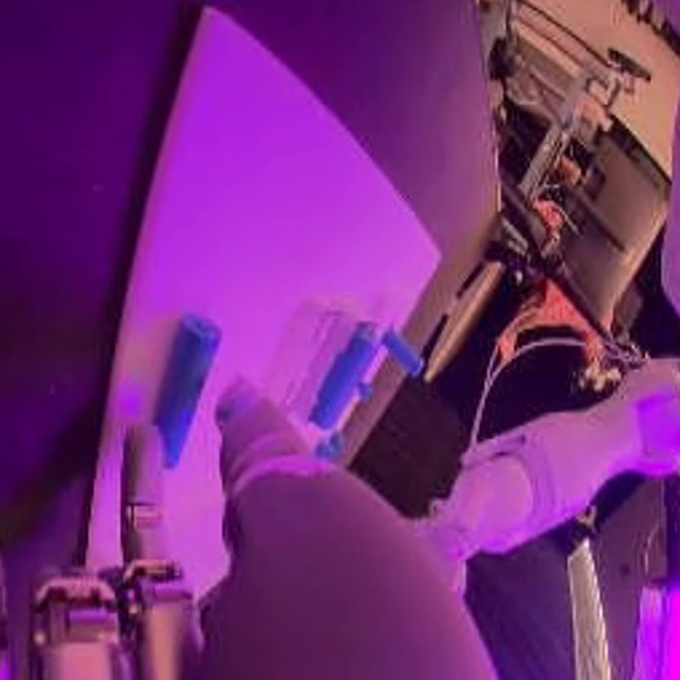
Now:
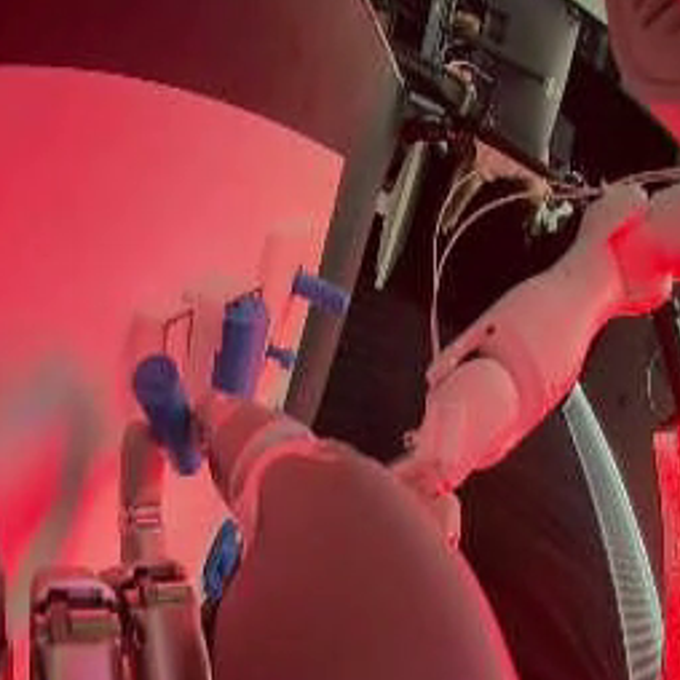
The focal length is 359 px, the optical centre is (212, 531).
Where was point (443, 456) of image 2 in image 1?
[462, 525]
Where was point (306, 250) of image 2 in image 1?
[396, 313]
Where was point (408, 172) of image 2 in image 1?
[479, 287]
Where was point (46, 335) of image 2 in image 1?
[270, 272]
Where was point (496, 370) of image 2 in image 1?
[520, 474]
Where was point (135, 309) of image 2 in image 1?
[307, 290]
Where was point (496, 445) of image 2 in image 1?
[507, 534]
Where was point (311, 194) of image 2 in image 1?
[413, 272]
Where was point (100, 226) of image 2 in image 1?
[316, 225]
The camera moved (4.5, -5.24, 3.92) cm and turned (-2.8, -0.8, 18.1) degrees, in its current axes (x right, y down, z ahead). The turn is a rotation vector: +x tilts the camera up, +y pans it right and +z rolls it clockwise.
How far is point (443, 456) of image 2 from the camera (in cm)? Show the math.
In image 1: (462, 525)
Lens distortion: too large to triangulate
Depth by eye ≈ 29.2 cm
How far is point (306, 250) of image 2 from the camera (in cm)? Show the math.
In image 1: (396, 313)
Lens distortion: too large to triangulate
Depth by eye ≈ 25.2 cm
